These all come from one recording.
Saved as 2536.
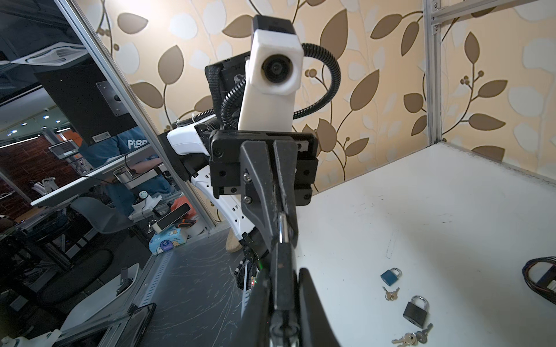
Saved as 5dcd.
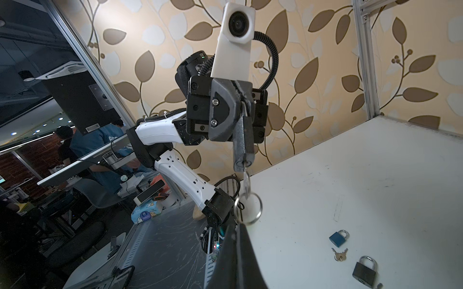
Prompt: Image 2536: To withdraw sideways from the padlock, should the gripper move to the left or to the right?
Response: left

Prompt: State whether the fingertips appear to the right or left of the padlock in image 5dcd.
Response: left

